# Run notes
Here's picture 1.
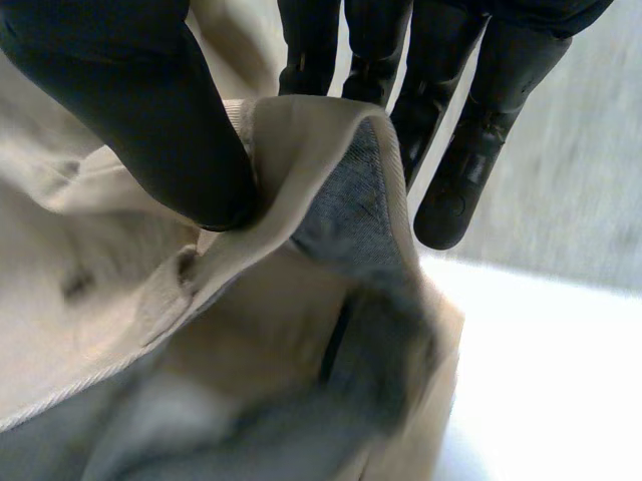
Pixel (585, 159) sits 481 mm from the camera.
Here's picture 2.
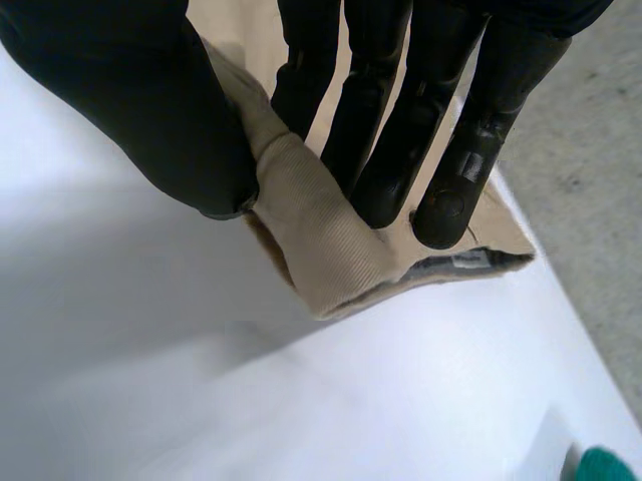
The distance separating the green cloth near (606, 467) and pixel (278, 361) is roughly 292 mm.
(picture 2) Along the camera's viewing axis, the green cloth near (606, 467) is 301 mm out.
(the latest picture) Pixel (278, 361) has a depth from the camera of 184 mm.
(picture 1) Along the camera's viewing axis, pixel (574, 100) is 477 mm out.
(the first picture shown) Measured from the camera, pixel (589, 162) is 480 mm away.
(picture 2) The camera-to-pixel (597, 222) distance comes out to 515 mm.
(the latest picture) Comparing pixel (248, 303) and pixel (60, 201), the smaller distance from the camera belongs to pixel (60, 201).
